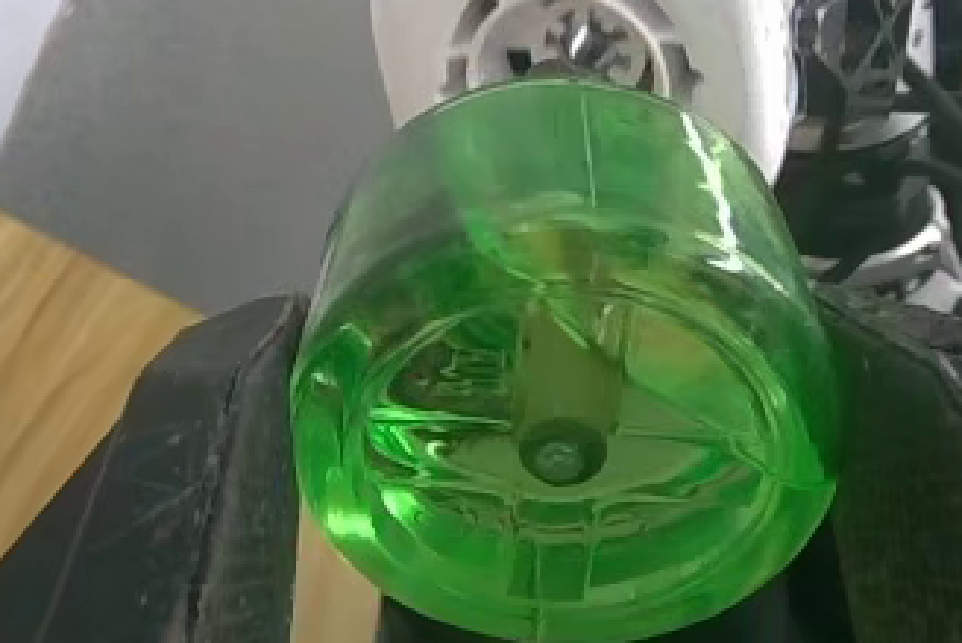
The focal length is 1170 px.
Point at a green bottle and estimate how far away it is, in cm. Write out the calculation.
Pixel: (567, 394)
Opposite edges: (297, 362), (828, 362)
Span in pixels = 828 - 297 = 531 px
True span ≈ 4.1 cm
Depth = focal length * true span / span in pixels = 1170 * 4.1 / 531 = 9.0 cm
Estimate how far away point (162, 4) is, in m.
0.73
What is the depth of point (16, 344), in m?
0.53
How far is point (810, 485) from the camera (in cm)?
9.1
